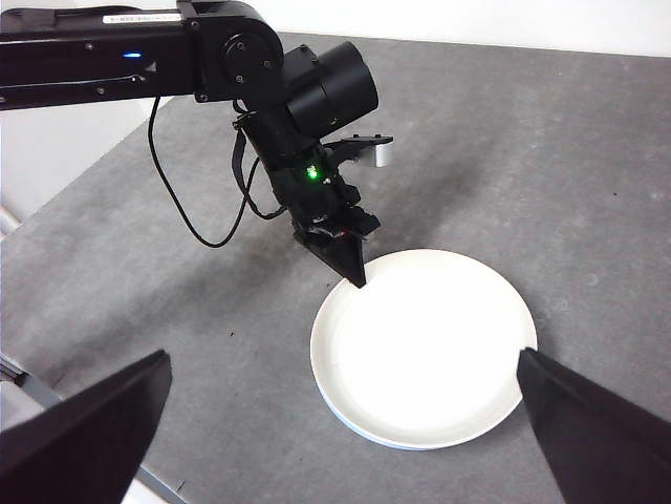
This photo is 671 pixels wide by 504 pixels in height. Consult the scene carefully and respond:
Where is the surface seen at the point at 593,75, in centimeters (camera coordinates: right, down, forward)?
(35.8, -25.1, 68.0)

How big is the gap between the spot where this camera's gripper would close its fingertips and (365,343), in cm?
35.9

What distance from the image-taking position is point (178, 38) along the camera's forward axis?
1.039 feet

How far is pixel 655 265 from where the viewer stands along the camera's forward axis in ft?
1.539

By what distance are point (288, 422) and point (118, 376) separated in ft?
1.219

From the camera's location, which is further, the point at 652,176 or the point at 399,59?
the point at 399,59

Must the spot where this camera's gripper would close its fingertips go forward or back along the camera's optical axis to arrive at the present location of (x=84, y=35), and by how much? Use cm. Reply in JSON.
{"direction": "forward", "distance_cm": 17.0}

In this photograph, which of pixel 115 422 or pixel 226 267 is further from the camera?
pixel 226 267

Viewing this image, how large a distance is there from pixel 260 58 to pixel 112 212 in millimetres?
491

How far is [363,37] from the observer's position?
91.6 centimetres

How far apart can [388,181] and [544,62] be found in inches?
12.84

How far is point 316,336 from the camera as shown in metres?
0.473

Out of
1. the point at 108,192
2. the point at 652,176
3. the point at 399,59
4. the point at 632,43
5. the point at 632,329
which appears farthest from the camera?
the point at 399,59

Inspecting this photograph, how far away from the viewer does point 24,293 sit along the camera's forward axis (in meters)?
0.656

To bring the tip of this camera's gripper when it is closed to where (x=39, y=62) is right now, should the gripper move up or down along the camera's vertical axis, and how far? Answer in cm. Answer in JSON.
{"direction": "up", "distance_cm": 14.5}

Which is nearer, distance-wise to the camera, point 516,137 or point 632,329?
point 632,329

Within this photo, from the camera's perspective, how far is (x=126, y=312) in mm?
590

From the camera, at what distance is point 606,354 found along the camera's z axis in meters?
0.425

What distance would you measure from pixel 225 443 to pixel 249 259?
22.7cm

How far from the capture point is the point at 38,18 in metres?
0.299

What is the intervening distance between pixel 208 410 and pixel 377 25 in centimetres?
74.3

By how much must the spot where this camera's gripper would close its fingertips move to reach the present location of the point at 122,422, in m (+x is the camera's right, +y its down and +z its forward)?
(-0.048, 0.007, -0.023)

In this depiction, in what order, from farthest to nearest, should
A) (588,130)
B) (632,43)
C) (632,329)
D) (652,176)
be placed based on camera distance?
(632,43)
(588,130)
(652,176)
(632,329)

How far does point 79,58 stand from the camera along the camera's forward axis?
299 millimetres

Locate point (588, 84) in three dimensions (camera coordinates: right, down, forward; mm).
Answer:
(344, -233, 668)

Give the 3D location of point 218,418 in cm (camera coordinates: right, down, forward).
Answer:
(-12.4, 16.7, 47.1)

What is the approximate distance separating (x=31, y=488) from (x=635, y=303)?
1.623ft
